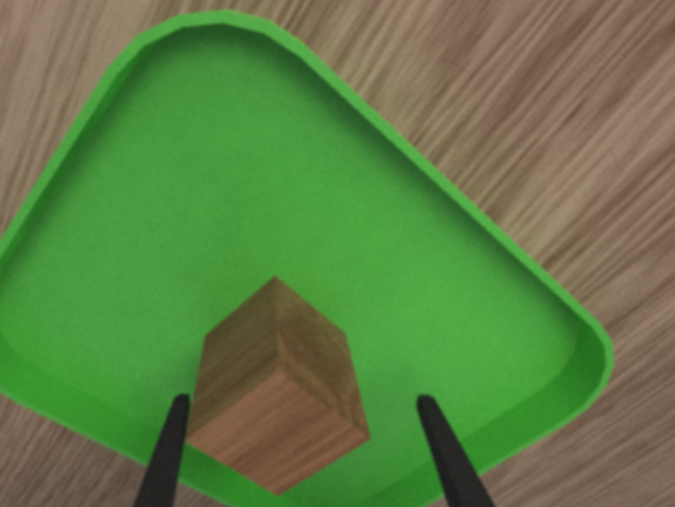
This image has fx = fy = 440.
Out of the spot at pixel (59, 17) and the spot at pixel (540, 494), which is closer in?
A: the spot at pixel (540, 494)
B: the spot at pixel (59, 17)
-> B
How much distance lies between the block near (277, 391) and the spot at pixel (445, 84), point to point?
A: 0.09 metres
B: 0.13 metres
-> A
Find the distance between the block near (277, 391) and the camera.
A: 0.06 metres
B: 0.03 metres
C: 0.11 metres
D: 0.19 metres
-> C
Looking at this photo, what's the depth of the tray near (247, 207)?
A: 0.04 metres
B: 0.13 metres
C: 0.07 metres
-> B
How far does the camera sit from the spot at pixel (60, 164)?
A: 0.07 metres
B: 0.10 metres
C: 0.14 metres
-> B
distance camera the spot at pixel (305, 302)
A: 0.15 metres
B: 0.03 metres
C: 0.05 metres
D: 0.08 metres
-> A
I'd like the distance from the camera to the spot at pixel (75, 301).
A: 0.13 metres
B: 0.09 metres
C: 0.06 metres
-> A
